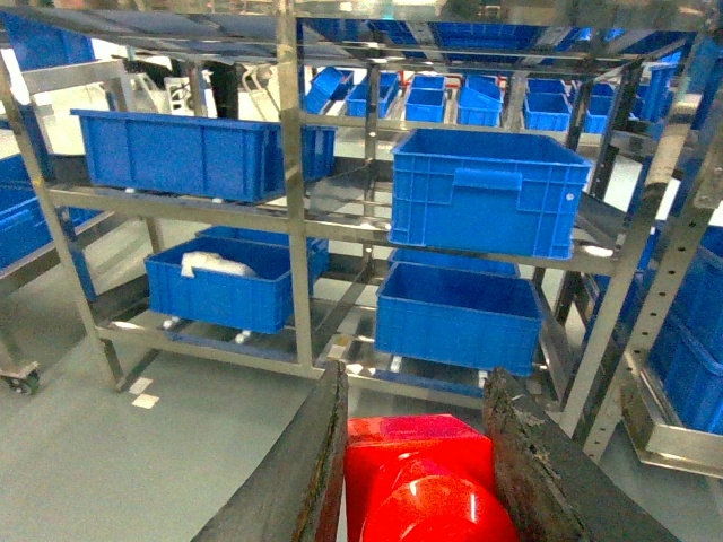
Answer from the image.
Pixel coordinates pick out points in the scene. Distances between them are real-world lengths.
Calculate the distance from the spot at pixel (50, 163) to the spot at pixel (437, 424). Reply in plain English.
=> Straight line: 129.8 centimetres.
Depth estimate for the red block seen at (425, 480), please. Reply in plain English.
=> I'd estimate 7.5 centimetres.
Is the camera closer to the spot at pixel (558, 199) than to the spot at pixel (510, 431)?
=> No.
Compute the depth difference, the spot at pixel (67, 394) minus the spot at pixel (437, 424). Reply in plain English.
=> Approximately 134.7 centimetres.
Which sits further from the lens, the spot at pixel (50, 163) or the spot at pixel (453, 420)? Reply in plain English.
=> Looks like the spot at pixel (50, 163).
In this picture, how far from the camera is the spot at pixel (75, 394)? Reply in plain English.
=> About 143.5 centimetres.
Measure the straight-line distance from the spot at pixel (75, 394) to the red block seen at (425, 480). Reply in plain English.
=> Estimated: 168.1 centimetres.
